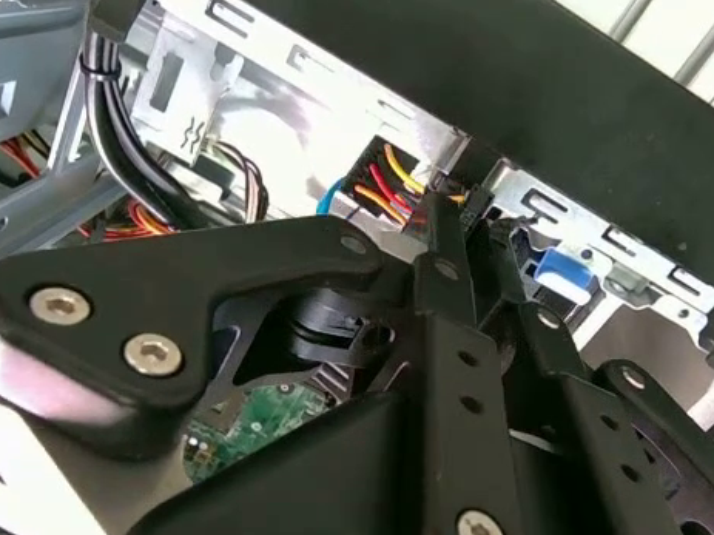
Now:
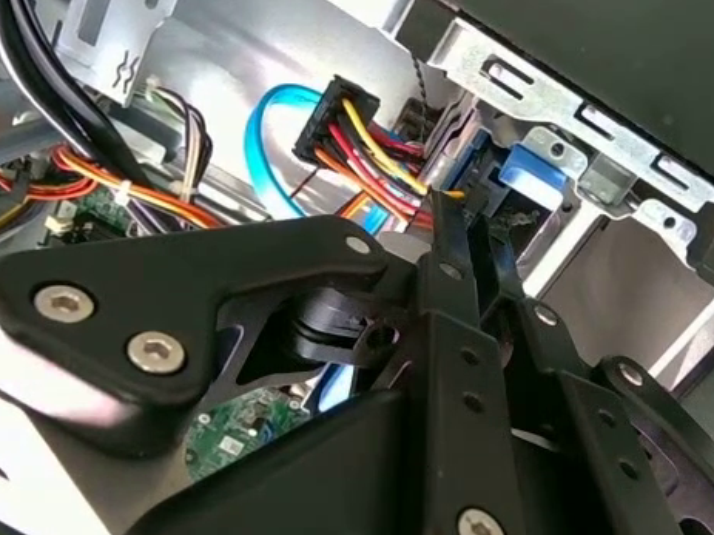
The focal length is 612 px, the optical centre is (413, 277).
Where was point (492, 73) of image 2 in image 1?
[532, 202]
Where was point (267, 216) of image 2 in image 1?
hidden
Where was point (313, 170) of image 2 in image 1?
[357, 207]
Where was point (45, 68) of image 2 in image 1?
[132, 155]
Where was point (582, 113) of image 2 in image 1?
[608, 234]
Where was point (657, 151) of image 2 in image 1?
[673, 265]
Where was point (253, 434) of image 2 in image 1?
hidden
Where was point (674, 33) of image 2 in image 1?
[689, 178]
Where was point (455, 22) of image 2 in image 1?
[501, 162]
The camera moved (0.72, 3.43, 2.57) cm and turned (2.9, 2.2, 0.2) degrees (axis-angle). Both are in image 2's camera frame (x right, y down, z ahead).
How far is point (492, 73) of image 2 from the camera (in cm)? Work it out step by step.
Same point in image 1: (532, 202)
Lens distortion: small
With the camera's turn undone = (532, 202) rotated by (-2.9, -2.2, -0.2) degrees = (507, 233)
Disparity in y = 233 − 73 = 160 px
Pixels from centre = 233 − 277 = -44 px
Depth = (focal length × move down − pixels from centre × move ahead) ÷ disparity = (612 × 3.43 − (-44) × 2.57) ÷ 160 = (2099.16 − (-113.08)) ÷ 160 = 2212.24 ÷ 160 = 13.8 cm
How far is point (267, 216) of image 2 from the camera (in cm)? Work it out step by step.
Same point in image 1: hidden, so can't triangulate
Depth ≈ 34.2 cm
